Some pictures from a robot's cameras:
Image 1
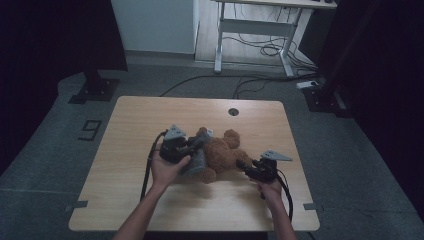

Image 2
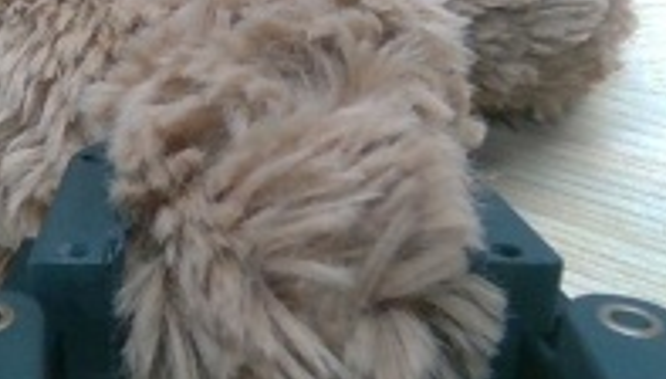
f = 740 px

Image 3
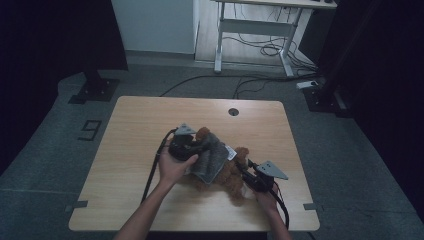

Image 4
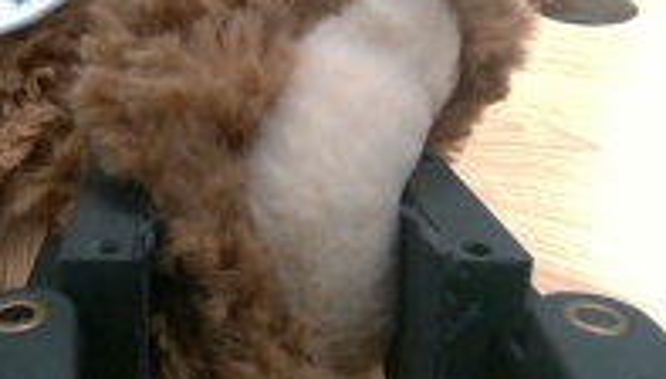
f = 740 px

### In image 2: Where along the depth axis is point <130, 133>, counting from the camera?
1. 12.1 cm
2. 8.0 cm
2

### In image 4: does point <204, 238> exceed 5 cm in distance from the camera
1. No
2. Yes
2

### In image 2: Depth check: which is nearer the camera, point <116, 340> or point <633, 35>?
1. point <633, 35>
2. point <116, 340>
2

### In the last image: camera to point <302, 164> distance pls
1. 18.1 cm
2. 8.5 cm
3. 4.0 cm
2

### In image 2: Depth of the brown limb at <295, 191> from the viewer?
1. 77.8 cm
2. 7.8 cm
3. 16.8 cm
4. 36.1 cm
2

